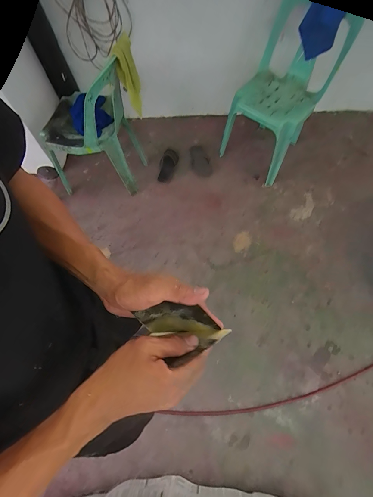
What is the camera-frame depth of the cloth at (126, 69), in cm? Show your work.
Edges: (119, 35), (140, 118)
Physical size parallel to the image plane ≈ 38.2 cm
Size in the image = √((140 − 119)² + (118 − 35)²) = 86 px
Focal length ≈ 260 px
Distance from the camera = focal length × physical size ÷ size in the image = 260 × 38.2 ÷ 86 = 115.5 cm
